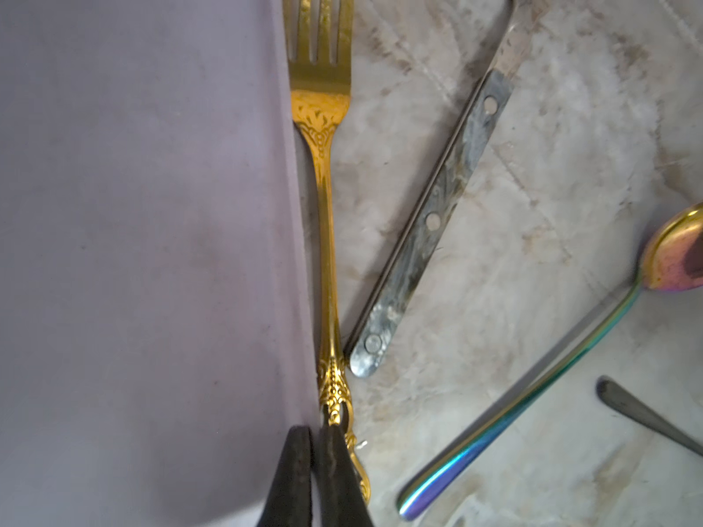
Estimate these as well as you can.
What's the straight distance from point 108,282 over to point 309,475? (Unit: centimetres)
7.4 centimetres
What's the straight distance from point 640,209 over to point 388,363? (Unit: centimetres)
14.9 centimetres
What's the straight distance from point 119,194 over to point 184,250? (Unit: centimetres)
2.2 centimetres
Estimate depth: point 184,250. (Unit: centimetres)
8.2 centimetres
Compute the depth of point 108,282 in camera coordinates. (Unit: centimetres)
7.6 centimetres
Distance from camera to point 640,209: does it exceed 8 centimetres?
yes
